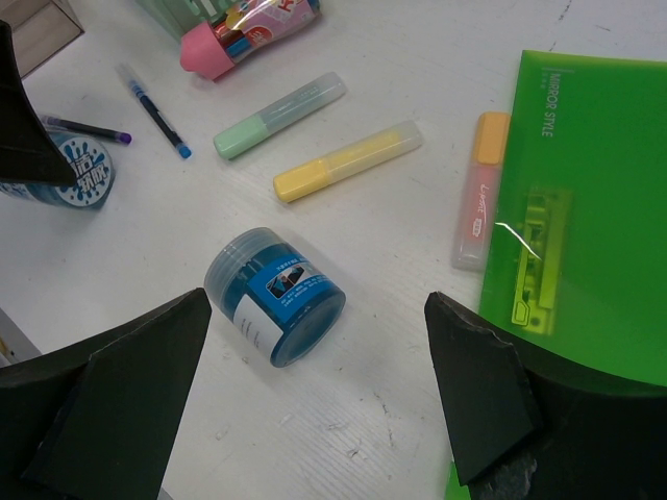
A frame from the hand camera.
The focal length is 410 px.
**For someone standing in front of the camera and facing it, is the green folder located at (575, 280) to their right or left?
(A) right (B) left**
(B) left

**If the photo is flipped horizontally, on which side of the orange-yellow highlighter located at (399, 140) would the green folder appear: right or left?
(A) left (B) right**
(A) left

**If the robot grabbed at the view's centre and missed the orange highlighter located at (480, 197), on which side of the orange highlighter located at (480, 197) did that attempt land, right or left?
(A) left (B) right**
(A) left

